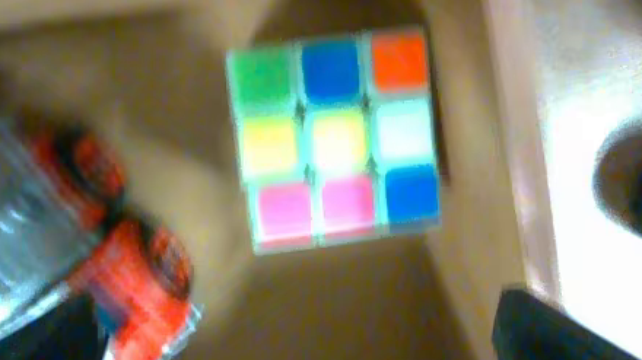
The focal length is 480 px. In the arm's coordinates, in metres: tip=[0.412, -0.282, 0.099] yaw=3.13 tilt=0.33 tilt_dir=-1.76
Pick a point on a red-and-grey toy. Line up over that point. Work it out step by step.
Red-and-grey toy: at (54, 247)
Spot straight below the gripper: (292, 246)
Gap right in the image ≈ -0.068 m
Gap up in the image ≈ -0.001 m
Image right, in the arm's axes = (cos(yaw), sin(yaw)) = (cos(3.13), sin(3.13)) = (-1.000, 0.012)
Image up, in the arm's axes = (-sin(yaw), cos(yaw)) = (-0.012, -1.000)
Move = gap right × image right + gap up × image up = -0.068 × (-1.000, 0.012) + (-0.001) × (-0.012, -1.000) = (0.068, 0.000) m
Goal = tip + move = (0.412, -0.282) + (0.068, 0.000) = (0.480, -0.282) m
Length of the move = √(0.068² + 0.000²) = 0.068 m
Already lined up (within 0.02 m)? 0.068 ≥ 0.02, so no
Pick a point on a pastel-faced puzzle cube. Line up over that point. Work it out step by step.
Pastel-faced puzzle cube: at (336, 145)
Spot straight below the gripper: (292, 246)
Gap right in the image ≈ 0.013 m
Gap up in the image ≈ 0.029 m
Image right, in the arm's axes = (cos(yaw), sin(yaw)) = (cos(3.13), sin(3.13)) = (-1.000, 0.012)
Image up, in the arm's axes = (-sin(yaw), cos(yaw)) = (-0.012, -1.000)
Move = gap right × image right + gap up × image up = 0.013 × (-1.000, 0.012) + 0.029 × (-0.012, -1.000) = (-0.013, -0.029) m
Goal = tip + move = (0.412, -0.282) + (-0.013, -0.029) = (0.399, -0.311) m
Length of the move = √((-0.013)² + (-0.029)²) = 0.032 m
Already lined up (within 0.02 m)? 0.032 ≥ 0.02, so no
